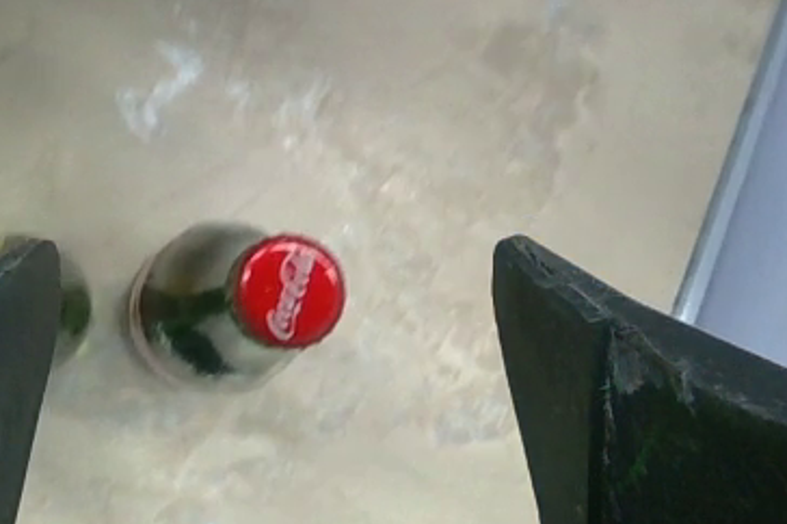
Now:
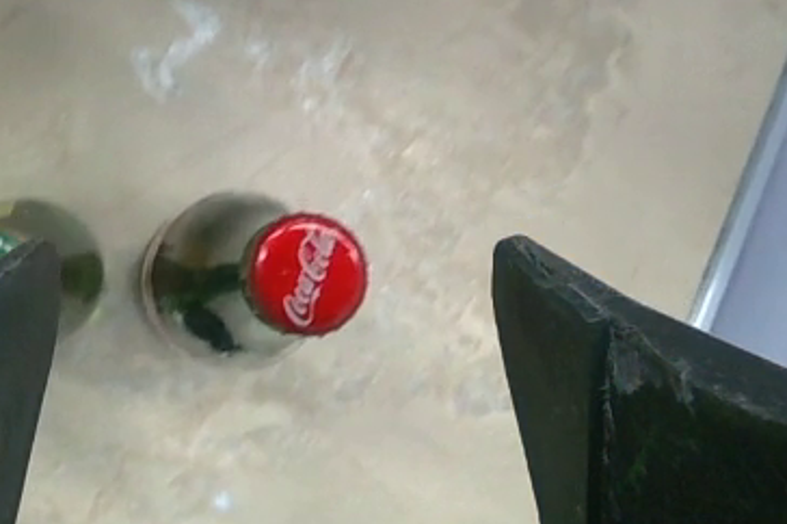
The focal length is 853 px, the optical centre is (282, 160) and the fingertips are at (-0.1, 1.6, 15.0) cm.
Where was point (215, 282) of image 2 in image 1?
[202, 307]
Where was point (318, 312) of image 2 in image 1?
[299, 326]
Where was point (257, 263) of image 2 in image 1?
[241, 283]
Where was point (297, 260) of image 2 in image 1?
[278, 278]
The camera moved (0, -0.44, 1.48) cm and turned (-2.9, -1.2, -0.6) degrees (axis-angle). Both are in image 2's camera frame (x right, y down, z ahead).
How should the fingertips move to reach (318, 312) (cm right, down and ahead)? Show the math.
Same point in image 1: (299, 326)
Lens distortion: small
Corrected for the turn = (299, 326) rotated by (2.9, 1.2, 0.6) degrees = (315, 282)
Shift in y = 282 − 312 = -30 px
Pixels from centre = 282 − 160 = 122 px
Depth = (focal length × move down − pixels from centre × move ahead) / shift = (853 × (-0.44) − 122 × 1.48) / (-30) = (-375.32 − 180.56) / (-30) = -555.88 / (-30) = 18.5 cm
Right of the camera = (x − centre x) × depth / focal length = (318 − 282) × 18.5 / 853 = 0.8 cm
Down from the camera = (y − centre y) × depth / focal length = (312 − 160) × 18.5 / 853 = 3.3 cm
From the fingertips = (right, down, depth) − fingertips = (0.8, 3.3, 18.5) − (-0.1, 1.6, 15.0) = (0.9, 1.7, 3.5) cm
Between the fingers? no
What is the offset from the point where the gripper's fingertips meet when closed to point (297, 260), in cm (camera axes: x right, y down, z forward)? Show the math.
Same point in image 1: (278, 278)
Lens distortion: small
Corrected for the turn = (278, 278) rotated by (2.9, 1.2, 0.6) degrees = (295, 234)
Shift in y = 234 − 260 = -26 px
Pixels from centre = 234 − 160 = 74 px
Depth = (focal length × move down − pixels from centre × move ahead) / shift = (853 × (-0.44) − 74 × 1.48) / (-26) = (-375.32 − 109.52) / (-26) = -484.84 / (-26) = 18.6 cm
Right of the camera = (x − centre x) × depth / focal length = (297 − 282) × 18.6 / 853 = 0.3 cm
Down from the camera = (y − centre y) × depth / focal length = (260 − 160) × 18.6 / 853 = 2.2 cm
From the fingertips = (right, down, depth) − fingertips = (0.3, 2.2, 18.6) − (-0.1, 1.6, 15.0) = (0.4, 0.6, 3.6) cm
Between the fingers? no
